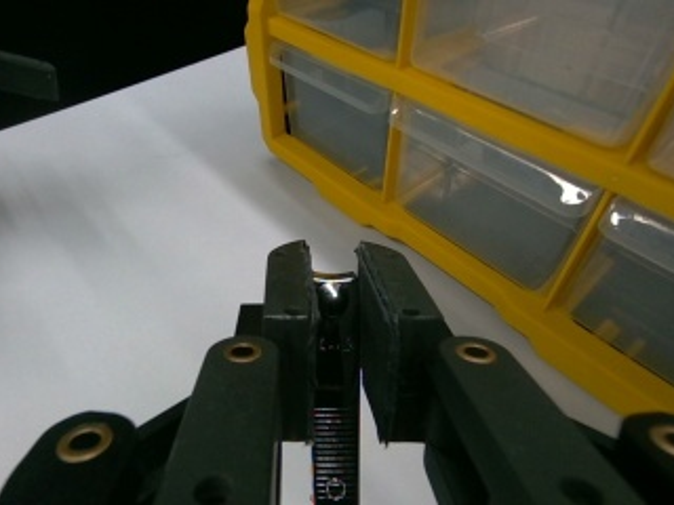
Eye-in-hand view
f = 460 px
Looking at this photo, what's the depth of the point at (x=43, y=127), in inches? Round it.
18
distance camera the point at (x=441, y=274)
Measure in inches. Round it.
12
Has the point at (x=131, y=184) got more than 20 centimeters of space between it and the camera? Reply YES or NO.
YES
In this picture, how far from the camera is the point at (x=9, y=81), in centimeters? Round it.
29
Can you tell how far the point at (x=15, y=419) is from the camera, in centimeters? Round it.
23
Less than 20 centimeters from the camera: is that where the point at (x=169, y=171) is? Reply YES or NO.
NO
